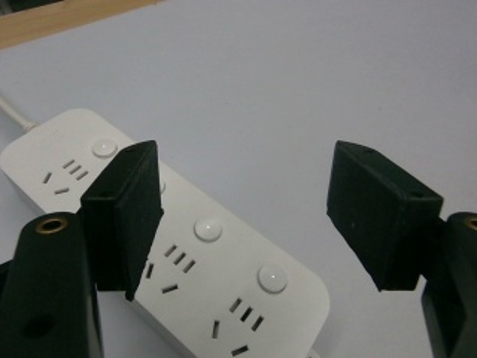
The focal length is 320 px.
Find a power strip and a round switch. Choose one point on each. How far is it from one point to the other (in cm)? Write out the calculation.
Power strip: at (234, 302), depth: about 15.2 cm
Round switch: at (272, 275), depth: about 15.9 cm
Gap across the image: about 2.2 cm
Depth gap = 15.9 - 15.2 = 0.7 cm
Total distance = sqrt(gap across the image^2 + depth gap^2) = sqrt(2.2^2 + 0.7^2) = 2.3 cm
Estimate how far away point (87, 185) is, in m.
0.185
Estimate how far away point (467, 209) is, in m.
0.234
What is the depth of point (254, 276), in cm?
16.0
